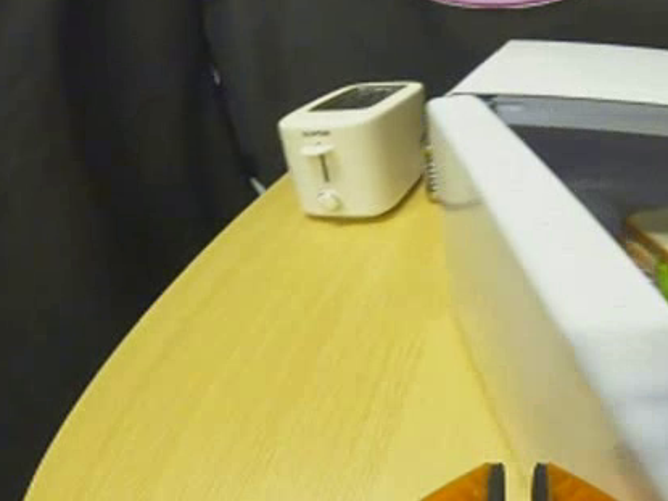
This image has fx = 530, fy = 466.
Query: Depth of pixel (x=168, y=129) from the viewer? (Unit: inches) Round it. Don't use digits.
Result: Thirty inches
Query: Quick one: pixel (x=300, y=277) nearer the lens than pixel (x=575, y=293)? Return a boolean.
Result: False
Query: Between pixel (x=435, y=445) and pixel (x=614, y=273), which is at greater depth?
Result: Pixel (x=435, y=445)
